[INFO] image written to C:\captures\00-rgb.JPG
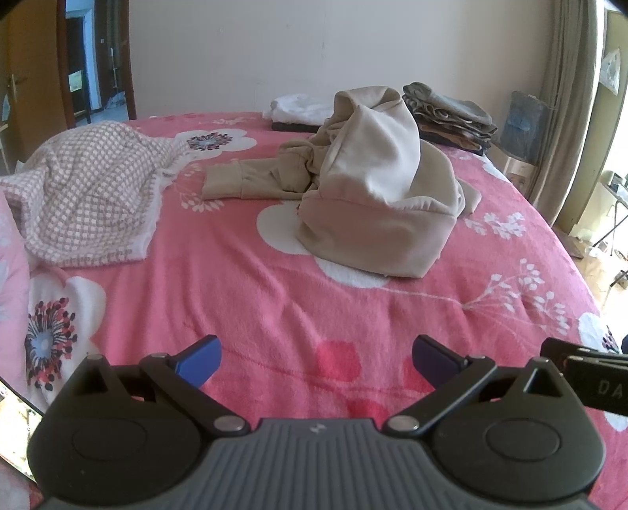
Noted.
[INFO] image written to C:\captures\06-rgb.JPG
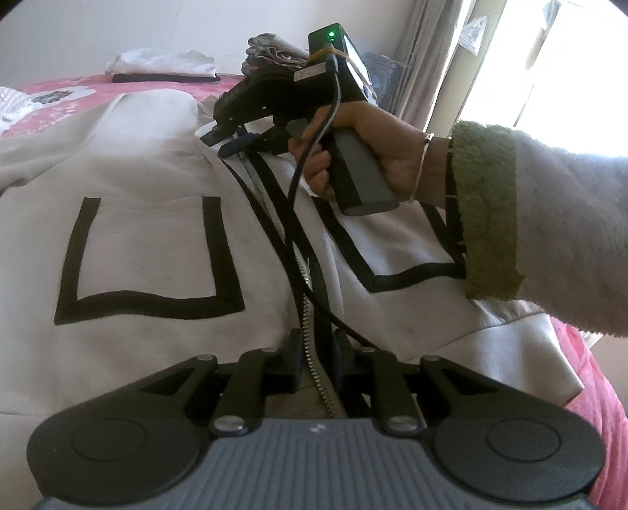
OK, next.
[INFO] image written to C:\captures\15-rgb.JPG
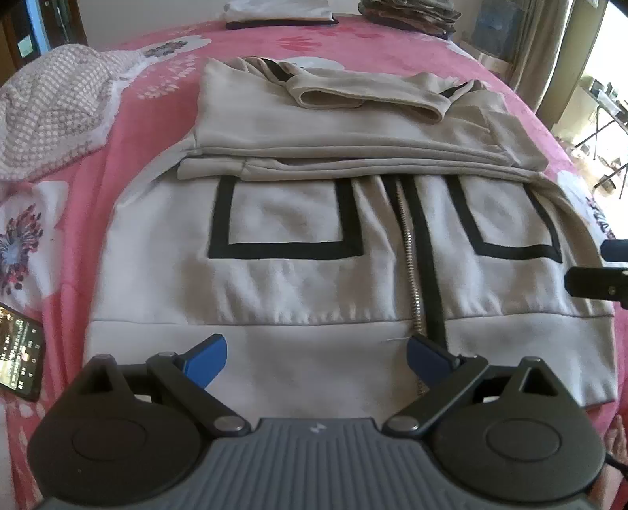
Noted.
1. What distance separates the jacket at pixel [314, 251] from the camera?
21.9 cm, roughly.
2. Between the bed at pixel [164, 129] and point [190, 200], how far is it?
It comes to 14.4 cm.
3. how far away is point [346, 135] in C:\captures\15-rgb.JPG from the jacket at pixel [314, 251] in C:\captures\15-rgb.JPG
Around 12.6 cm, point to point.
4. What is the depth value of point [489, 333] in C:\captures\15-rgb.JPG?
Maybe 17.8 cm.
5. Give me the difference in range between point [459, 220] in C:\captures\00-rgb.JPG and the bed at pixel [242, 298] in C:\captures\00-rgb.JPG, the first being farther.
Estimated 14.5 cm.
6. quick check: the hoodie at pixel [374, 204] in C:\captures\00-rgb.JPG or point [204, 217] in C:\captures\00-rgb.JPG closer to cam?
The hoodie at pixel [374, 204] in C:\captures\00-rgb.JPG is closer to the camera.
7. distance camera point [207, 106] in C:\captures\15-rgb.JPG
That's 27.4 cm.
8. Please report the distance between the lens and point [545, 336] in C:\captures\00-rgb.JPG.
Approximately 28.7 cm.
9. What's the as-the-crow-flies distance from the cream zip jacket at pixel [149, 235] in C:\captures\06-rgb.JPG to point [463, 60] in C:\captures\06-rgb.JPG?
Just about 204.5 cm.
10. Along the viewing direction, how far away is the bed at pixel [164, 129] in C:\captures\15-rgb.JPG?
The camera is 30.4 cm from the bed at pixel [164, 129] in C:\captures\15-rgb.JPG.
